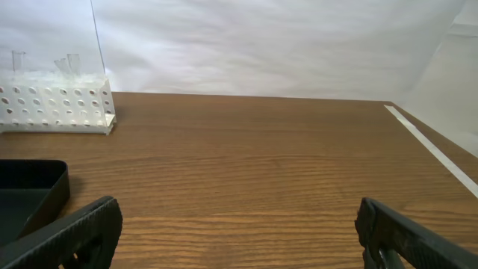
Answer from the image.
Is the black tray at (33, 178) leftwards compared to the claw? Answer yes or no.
yes
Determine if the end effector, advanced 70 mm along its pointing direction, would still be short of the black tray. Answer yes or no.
yes
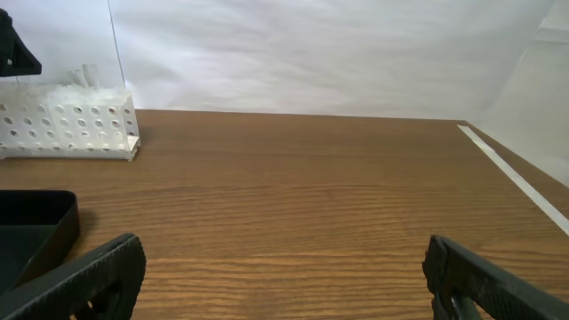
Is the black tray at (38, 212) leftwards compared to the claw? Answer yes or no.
yes
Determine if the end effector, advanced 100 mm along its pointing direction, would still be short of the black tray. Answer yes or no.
yes
